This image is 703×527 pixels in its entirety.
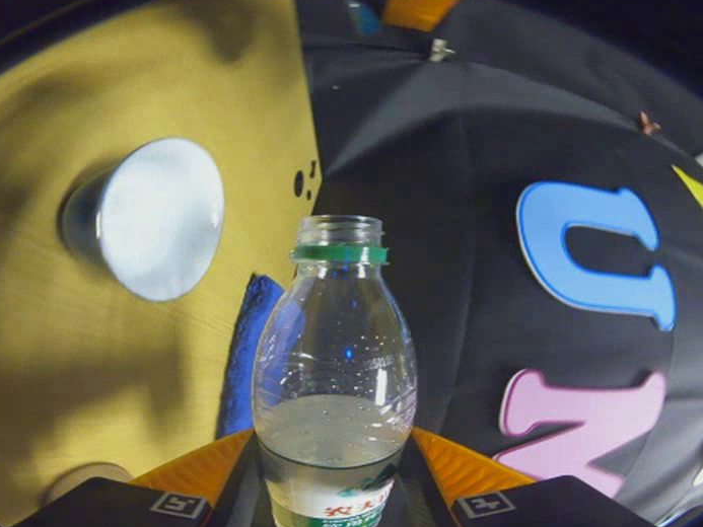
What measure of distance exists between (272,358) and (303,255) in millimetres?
41

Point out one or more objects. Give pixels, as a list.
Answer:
- round coaster [102,470]
- uncapped water bottle [335,385]

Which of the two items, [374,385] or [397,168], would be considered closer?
[374,385]

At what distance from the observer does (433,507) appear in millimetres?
71

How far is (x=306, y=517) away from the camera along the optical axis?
97mm

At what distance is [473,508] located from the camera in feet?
0.20

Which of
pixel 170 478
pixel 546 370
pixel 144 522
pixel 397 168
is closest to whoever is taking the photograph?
pixel 144 522

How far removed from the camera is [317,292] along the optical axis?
0.11 meters

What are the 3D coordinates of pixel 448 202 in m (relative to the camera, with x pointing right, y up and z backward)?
(0.200, 0.152, -0.669)

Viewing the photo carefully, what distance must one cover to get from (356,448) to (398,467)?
0.03m

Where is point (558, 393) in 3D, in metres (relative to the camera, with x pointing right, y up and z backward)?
(0.352, -0.217, -0.437)

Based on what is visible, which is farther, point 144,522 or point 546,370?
point 546,370

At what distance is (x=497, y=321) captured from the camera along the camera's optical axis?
542 millimetres

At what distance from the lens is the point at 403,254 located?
66.8 cm

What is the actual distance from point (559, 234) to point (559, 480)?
0.66 m

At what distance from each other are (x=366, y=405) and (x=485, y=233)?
61.8cm

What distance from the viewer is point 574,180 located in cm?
61.3

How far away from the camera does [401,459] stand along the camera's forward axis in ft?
0.37
